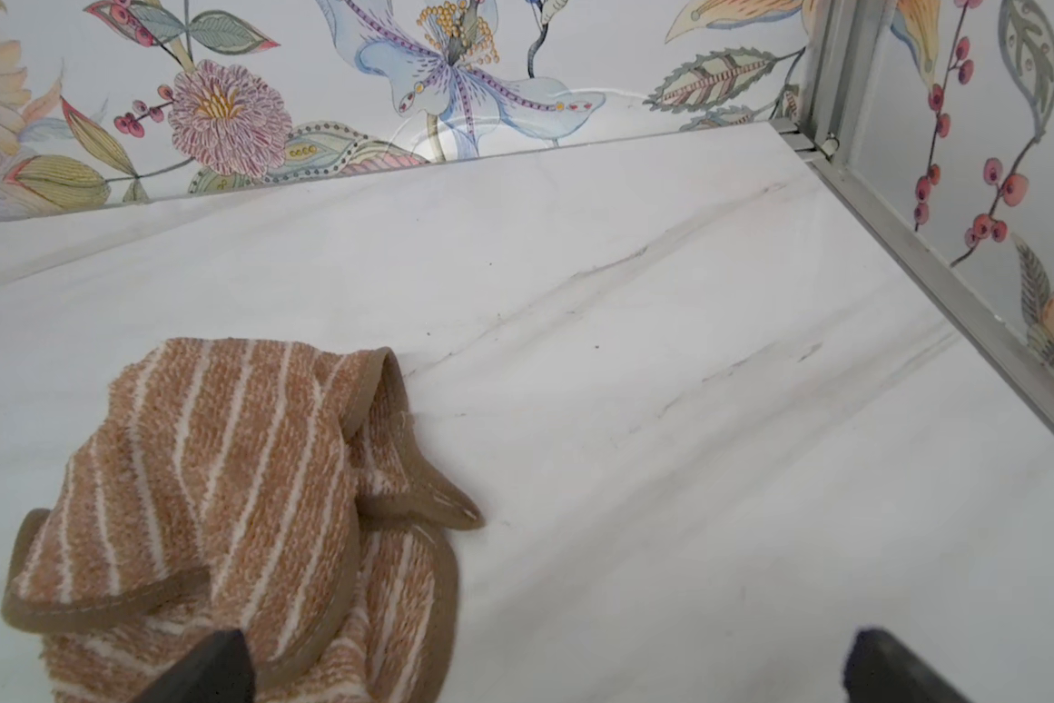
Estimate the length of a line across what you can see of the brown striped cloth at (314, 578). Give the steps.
Actual size ≈ 12.6 cm
Edge pixels: (65, 480), (451, 633)
Size in pixels = √((451 - 65)² + (633 - 480)²) = 415 px
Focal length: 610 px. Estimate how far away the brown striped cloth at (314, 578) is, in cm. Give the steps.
Depth = focal length × actual size / size in pixels = 610 × 12.6 / 415 = 18.5 cm
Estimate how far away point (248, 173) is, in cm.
48.8
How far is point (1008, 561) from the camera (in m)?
0.20
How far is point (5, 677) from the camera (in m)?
0.20
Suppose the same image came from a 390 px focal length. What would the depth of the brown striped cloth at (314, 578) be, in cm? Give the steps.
Depth = focal length × actual size / size in pixels = 390 × 12.6 / 415 = 11.8 cm
